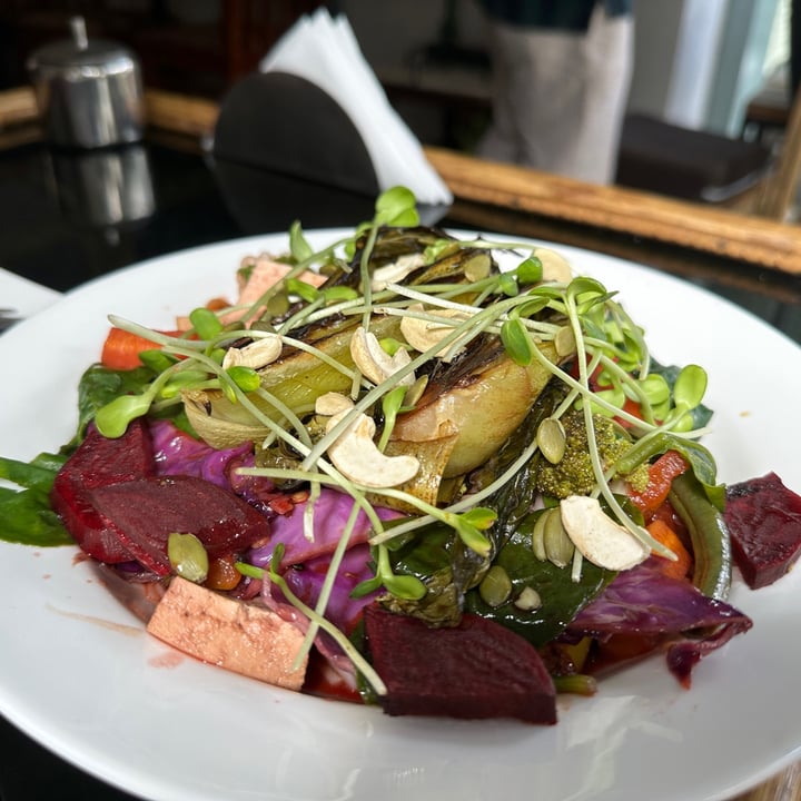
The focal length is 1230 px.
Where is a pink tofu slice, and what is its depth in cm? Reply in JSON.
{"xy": [229, 633], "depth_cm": 35.3}
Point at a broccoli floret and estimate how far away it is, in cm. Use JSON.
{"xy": [580, 461], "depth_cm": 37.9}
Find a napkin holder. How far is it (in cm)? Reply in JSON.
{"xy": [292, 134], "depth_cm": 70.4}
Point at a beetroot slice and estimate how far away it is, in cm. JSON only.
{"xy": [458, 669], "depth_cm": 33.7}
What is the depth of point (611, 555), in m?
0.362
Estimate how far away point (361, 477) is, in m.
0.363
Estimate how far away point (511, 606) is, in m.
0.367
